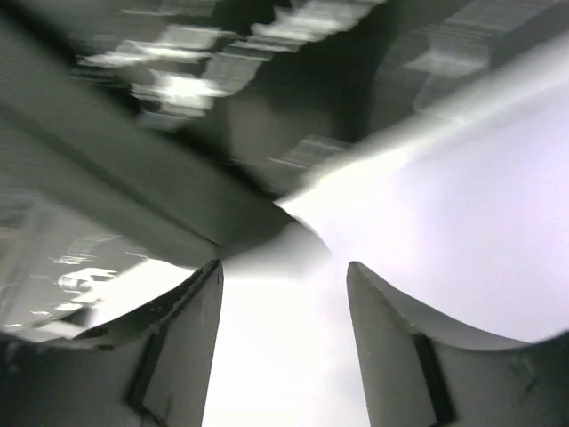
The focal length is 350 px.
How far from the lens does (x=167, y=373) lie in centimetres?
7.9

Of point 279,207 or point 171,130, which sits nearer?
point 171,130

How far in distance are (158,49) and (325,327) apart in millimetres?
145

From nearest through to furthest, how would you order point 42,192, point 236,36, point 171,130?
point 236,36 < point 171,130 < point 42,192

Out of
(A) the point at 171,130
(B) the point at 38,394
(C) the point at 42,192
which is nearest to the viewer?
(B) the point at 38,394

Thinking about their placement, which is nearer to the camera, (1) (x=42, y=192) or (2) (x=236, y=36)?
(2) (x=236, y=36)

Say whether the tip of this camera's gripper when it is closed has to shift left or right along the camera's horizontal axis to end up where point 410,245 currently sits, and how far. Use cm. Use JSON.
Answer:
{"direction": "right", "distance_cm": 5.2}

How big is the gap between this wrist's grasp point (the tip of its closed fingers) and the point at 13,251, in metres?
0.122

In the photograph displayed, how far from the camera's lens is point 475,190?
4.98 inches

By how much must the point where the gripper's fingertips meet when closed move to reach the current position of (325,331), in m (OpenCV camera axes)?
(0.021, 0.039, 0.029)

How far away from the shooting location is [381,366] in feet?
0.306

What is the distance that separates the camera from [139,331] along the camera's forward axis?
7.2cm

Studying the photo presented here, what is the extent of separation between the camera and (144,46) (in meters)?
0.081

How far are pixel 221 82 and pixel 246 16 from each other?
0.018 meters

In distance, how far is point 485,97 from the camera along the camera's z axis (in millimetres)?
95

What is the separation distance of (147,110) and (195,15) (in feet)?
0.103

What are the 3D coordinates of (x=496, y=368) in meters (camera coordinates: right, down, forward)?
(0.029, 0.021, 0.048)

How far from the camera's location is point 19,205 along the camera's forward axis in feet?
0.420

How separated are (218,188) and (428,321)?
80 mm

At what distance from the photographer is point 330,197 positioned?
13.0 centimetres

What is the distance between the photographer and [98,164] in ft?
0.365

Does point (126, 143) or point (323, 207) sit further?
point (323, 207)

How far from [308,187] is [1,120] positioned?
94 mm

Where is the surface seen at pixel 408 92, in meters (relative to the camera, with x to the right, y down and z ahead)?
(0.032, -0.034, 0.093)

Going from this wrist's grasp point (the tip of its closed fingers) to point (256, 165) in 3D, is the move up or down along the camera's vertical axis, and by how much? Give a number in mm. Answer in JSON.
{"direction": "up", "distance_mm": 36}

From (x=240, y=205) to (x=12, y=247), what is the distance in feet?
0.351

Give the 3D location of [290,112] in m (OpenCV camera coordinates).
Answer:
(0.001, -0.029, 0.098)
